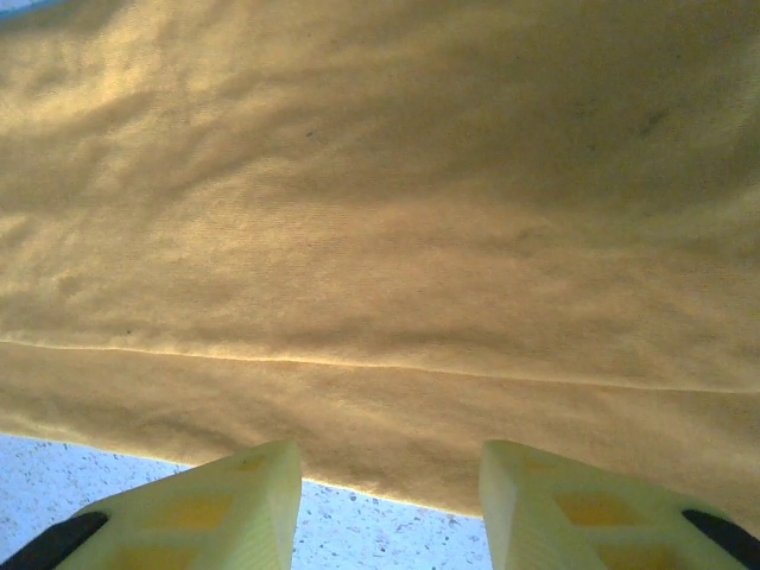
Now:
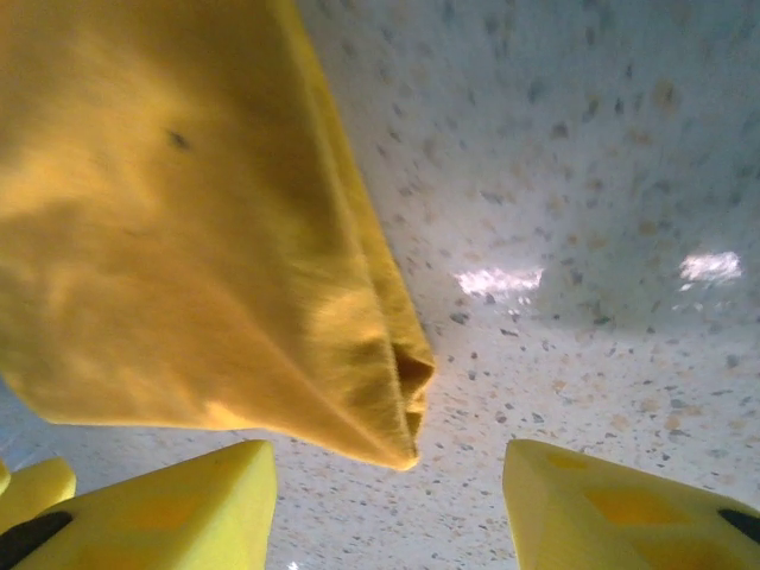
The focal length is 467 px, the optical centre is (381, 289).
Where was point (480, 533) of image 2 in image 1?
out of view
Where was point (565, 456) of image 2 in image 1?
on the gripper
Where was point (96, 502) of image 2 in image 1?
on the gripper
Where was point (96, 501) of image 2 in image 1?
on the gripper
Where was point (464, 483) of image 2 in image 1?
[321, 545]
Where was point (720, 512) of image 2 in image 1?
on the gripper
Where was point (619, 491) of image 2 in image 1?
on the gripper
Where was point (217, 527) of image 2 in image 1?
on the gripper
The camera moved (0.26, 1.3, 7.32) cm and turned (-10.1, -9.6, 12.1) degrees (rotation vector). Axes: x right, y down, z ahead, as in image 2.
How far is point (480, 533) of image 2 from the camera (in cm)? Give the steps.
Same point in image 1: out of view, so can't triangulate
Depth ≈ 16.2 cm
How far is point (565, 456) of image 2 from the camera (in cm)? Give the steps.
Same point in image 1: it moves with the camera, so can't triangulate
Depth ≈ 8.0 cm
